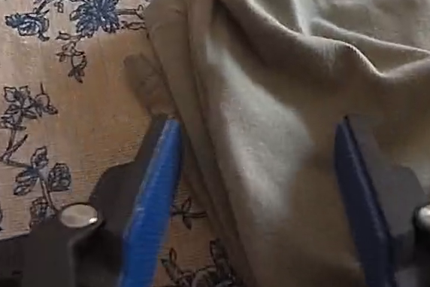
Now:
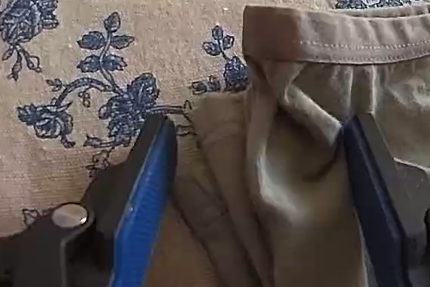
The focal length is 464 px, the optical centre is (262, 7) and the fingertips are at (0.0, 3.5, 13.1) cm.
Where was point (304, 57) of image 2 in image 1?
out of view
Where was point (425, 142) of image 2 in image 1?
[341, 29]
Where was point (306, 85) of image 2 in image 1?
out of view
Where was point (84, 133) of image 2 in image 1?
[57, 31]
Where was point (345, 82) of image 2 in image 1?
out of view
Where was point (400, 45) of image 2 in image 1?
out of view
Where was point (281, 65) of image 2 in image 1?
out of view
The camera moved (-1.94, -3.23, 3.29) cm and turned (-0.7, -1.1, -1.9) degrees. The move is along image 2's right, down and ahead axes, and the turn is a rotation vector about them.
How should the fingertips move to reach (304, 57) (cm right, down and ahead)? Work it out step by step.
Same point in image 1: out of view, so can't triangulate
Depth ≈ 11.8 cm
Right of the camera = (x − centre x) × depth ÷ focal length = (304 − 262) × 11.8 ÷ 464 = 1.1 cm
Down from the camera = (y − centre y) × depth ÷ focal length = (57 − 7) × 11.8 ÷ 464 = 1.3 cm
Offset = (right, down, depth) − fingertips = (1.1, 1.3, 11.8) − (0.0, 3.5, 13.1) = (1.1, -2.2, -1.3) cm
Would the fingertips close on that exact spot? no
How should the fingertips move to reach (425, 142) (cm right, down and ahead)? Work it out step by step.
Same point in image 1: (341, 29)
Lens distortion: too large to triangulate
Depth ≈ 12.5 cm
Right of the camera ≈ 4.8 cm
Down from the camera ≈ 3.9 cm
Offset = (right, down, depth) − fingertips = (4.8, 3.9, 12.5) − (0.0, 3.5, 13.1) = (4.8, 0.4, -0.6) cm
Would the fingertips close on that exact spot? maybe
